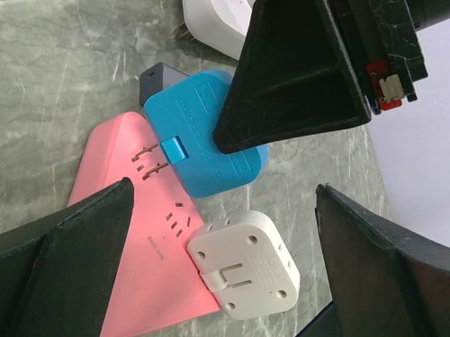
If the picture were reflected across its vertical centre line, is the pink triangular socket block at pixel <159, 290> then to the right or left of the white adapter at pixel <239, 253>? Right.
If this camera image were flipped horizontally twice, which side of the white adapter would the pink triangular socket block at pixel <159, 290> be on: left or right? Left.
